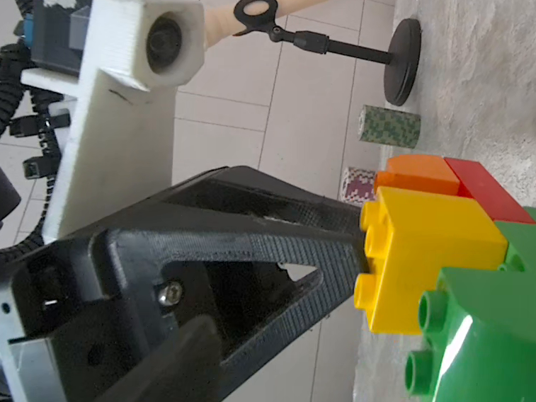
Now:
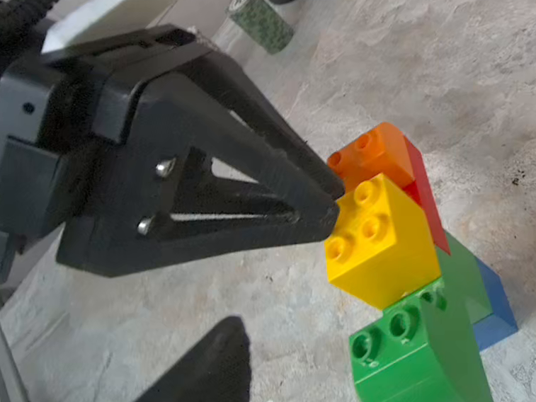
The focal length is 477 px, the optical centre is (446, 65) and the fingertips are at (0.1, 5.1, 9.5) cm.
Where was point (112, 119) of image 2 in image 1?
[90, 279]
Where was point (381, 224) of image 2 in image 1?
[385, 229]
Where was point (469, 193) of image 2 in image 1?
out of view
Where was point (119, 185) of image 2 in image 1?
[139, 333]
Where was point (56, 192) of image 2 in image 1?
[65, 370]
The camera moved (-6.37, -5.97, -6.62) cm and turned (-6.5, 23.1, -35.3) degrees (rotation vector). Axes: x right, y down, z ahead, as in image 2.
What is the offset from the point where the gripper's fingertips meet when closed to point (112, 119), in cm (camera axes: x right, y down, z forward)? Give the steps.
In image 1: (90, 279)
Lens distortion: small
Without the rotation = (90, 279) rotated by (6.5, -23.1, 35.3) degrees = (-451, -138)
Parallax in x = -451 - 112 = -563 px
Pixels from centre = -451 - 446 = -897 px
Depth = (focal length · move right - pixels from centre · move ahead) / parallax = (477 · (-6.37) - (-897) · (-6.62)) / (-563) = (-3038.49 - 5938.14) / (-563) = -8976.63 / (-563) = 15.9 cm
Right of the camera = (x - centre x) · depth / focal length = (112 - 446) · 15.9 / 477 = -11.1 cm
Down from the camera = (y - centre y) · depth / focal length = (119 - 65) · 15.9 / 477 = 1.8 cm
Offset = (right, down, depth) - fingertips = (-11.1, 1.8, 15.9) - (0.1, 5.1, 9.5) = (-11.2, -3.3, 6.4) cm
Would closing now pinch that exact spot? no
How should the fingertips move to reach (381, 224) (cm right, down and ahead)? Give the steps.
In image 1: (385, 229)
Lens distortion: small
Without the rotation = (385, 229) rotated by (6.5, -23.1, 35.3) degrees = (97, 59)
Parallax in x = 97 - 381 = -284 px
Pixels from centre = 97 - 446 = -349 px
Depth = (focal length · move right - pixels from centre · move ahead) / parallax = (477 · (-6.37) - (-349) · (-6.62)) / (-284) = (-3038.49 - 2310.38) / (-284) = -5348.87 / (-284) = 18.8 cm
Right of the camera ≈ -2.6 cm
Down from the camera ≈ 5.8 cm
Offset = (right, down, depth) - fingertips = (-2.6, 5.8, 18.8) - (0.1, 5.1, 9.5) = (-2.7, 0.7, 9.3) cm
Would closing now pinch that exact spot? no
